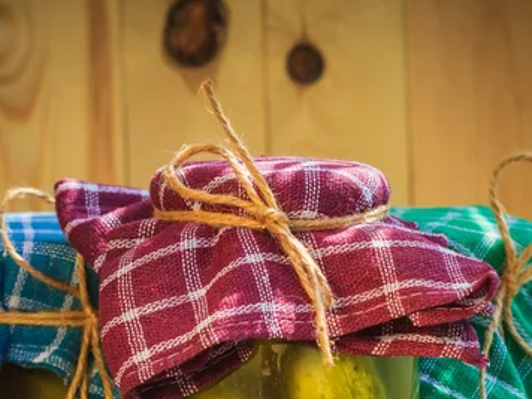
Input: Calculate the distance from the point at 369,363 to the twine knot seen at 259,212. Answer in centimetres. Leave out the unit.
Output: 6.2
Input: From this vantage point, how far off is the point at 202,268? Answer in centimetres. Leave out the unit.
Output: 58.2
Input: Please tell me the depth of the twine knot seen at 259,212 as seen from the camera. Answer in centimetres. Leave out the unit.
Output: 56.9
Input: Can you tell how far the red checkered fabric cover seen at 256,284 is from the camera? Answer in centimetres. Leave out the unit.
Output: 56.5
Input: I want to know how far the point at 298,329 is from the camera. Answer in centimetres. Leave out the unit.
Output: 56.4
